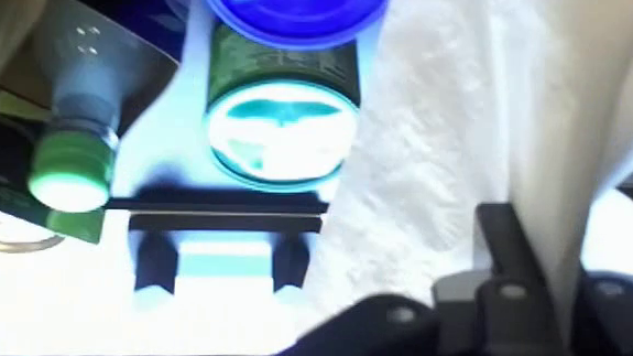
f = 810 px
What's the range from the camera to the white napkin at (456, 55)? About 16.1 centimeters.
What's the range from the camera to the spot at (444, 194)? About 17.2 centimeters.
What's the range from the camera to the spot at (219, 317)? About 68.9 centimeters.
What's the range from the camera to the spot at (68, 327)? About 69.7 centimeters.
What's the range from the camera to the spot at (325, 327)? About 11.8 centimeters.
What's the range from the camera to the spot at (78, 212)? About 30.9 centimeters.
